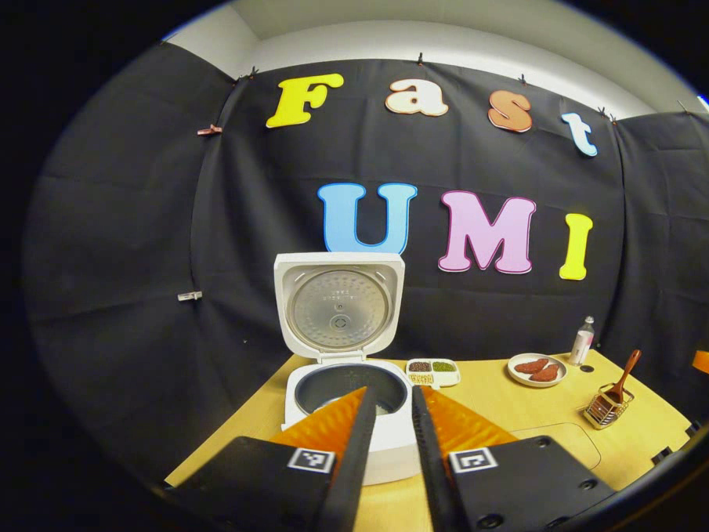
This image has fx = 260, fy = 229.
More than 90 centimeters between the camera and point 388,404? Nope.
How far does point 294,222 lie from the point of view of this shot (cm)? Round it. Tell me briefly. Roughly 85 centimeters from the viewpoint.
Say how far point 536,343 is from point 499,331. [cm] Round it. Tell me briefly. approx 19 centimeters
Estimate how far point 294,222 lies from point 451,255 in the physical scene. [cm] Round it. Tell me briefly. Close to 55 centimeters.
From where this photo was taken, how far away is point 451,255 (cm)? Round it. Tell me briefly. 77 centimeters from the camera.
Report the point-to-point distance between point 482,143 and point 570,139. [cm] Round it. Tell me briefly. 48 centimeters
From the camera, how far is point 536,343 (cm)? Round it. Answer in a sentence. It's about 74 centimeters away.
